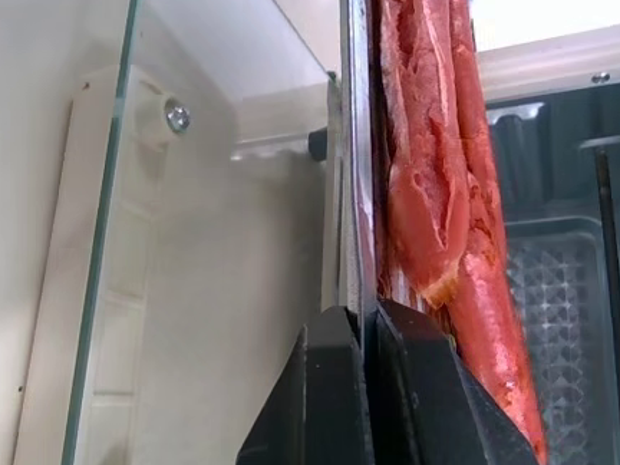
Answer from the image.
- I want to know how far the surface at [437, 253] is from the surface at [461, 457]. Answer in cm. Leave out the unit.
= 4.7
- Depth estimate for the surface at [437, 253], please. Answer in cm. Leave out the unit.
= 10.0
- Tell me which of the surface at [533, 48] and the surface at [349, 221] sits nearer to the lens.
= surface at [349, 221]
